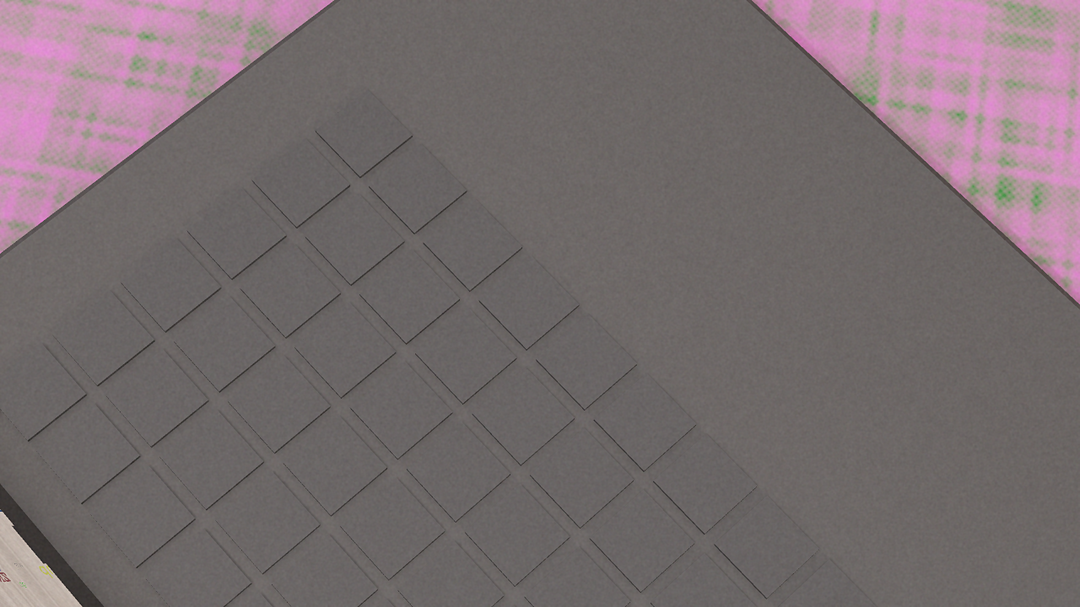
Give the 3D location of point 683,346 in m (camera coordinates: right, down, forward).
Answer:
(0.032, 0.010, 0.438)

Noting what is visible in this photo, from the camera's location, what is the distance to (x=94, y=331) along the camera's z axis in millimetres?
436

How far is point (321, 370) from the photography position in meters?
0.433

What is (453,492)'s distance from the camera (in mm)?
424

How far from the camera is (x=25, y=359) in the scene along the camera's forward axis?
433 mm

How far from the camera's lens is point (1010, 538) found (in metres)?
0.424

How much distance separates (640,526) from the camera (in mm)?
422

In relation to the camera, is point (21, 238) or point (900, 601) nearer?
point (900, 601)

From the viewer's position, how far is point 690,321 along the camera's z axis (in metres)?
0.441

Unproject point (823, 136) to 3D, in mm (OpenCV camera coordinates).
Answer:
(66, -39, 459)

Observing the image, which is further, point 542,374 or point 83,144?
point 83,144

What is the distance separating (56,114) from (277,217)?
6.5 cm

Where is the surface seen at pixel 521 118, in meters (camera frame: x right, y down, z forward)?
(-0.004, -0.043, 0.459)

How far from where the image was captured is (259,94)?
459 mm

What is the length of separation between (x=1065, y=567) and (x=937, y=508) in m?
0.030

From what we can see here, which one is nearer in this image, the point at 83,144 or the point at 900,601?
the point at 900,601

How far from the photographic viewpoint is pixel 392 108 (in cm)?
45.9

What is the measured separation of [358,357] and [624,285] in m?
0.062

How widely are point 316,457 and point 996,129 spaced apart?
18.2cm

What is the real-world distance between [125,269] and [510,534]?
0.107 meters
